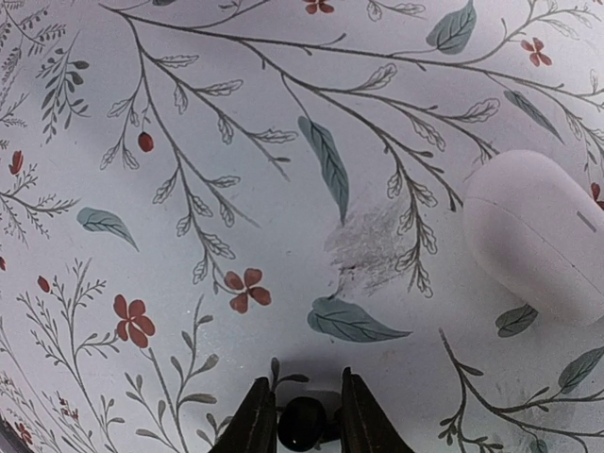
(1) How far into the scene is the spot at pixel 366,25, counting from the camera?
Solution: ~0.096m
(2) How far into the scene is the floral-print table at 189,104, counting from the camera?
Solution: ~0.101m
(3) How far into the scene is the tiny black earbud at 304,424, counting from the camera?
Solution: ~0.087m
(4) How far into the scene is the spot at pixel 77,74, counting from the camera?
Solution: ~0.106m
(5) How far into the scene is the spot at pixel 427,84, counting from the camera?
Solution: ~0.094m
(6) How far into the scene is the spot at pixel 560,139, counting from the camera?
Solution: ~0.090m
